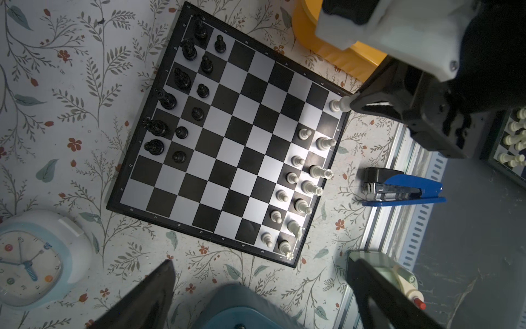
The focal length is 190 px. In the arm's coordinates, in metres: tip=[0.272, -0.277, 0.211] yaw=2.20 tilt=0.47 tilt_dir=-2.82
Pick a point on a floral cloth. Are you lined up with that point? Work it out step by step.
Floral cloth: pixel (79, 56)
Going straight down, the gripper lands at: (242, 199)
Error right in the image ≈ -0.213 m
Error up in the image ≈ 0.182 m
Image right, in the arm's axes = (cos(yaw), sin(yaw)) = (cos(2.20), sin(2.20)) = (-0.589, 0.808)
Image up, in the arm's axes = (-sin(yaw), cos(yaw)) = (-0.808, -0.589)
Move = error right * image right + error up * image up = -0.213 * (-0.589, 0.808) + 0.182 * (-0.808, -0.589) = (-0.022, -0.279) m
Goal = tip + move = (0.272, -0.277) + (-0.022, -0.279) = (0.250, -0.556) m
Distance to move = sqrt((-0.022)^2 + (-0.279)^2) = 0.280 m
Lined up (within 0.02 m)? 0.280 >= 0.02, so no
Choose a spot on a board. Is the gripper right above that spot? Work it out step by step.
Board: pixel (209, 196)
Going straight down, the gripper lands at: (242, 199)
Error right in the image ≈ -0.047 m
Error up in the image ≈ 0.005 m
Image right, in the arm's axes = (cos(yaw), sin(yaw)) = (cos(2.20), sin(2.20)) = (-0.589, 0.808)
Image up, in the arm's axes = (-sin(yaw), cos(yaw)) = (-0.808, -0.589)
Move = error right * image right + error up * image up = -0.047 * (-0.589, 0.808) + 0.005 * (-0.808, -0.589) = (0.024, -0.041) m
Goal = tip + move = (0.272, -0.277) + (0.024, -0.041) = (0.296, -0.318) m
Distance to move = sqrt(0.024^2 + (-0.041)^2) = 0.048 m
Lined up (within 0.02 m)? 0.048 >= 0.02, so no
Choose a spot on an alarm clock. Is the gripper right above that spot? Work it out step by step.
Alarm clock: pixel (46, 252)
Going straight down, the gripper lands at: (242, 199)
Error right in the image ≈ -0.235 m
Error up in the image ≈ -0.051 m
Image right, in the arm's axes = (cos(yaw), sin(yaw)) = (cos(2.20), sin(2.20)) = (-0.589, 0.808)
Image up, in the arm's axes = (-sin(yaw), cos(yaw)) = (-0.808, -0.589)
Move = error right * image right + error up * image up = -0.235 * (-0.589, 0.808) + (-0.051) * (-0.808, -0.589) = (0.180, -0.160) m
Goal = tip + move = (0.272, -0.277) + (0.180, -0.160) = (0.452, -0.437) m
Distance to move = sqrt(0.180^2 + (-0.160)^2) = 0.241 m
Lined up (within 0.02 m)? 0.241 >= 0.02, so no
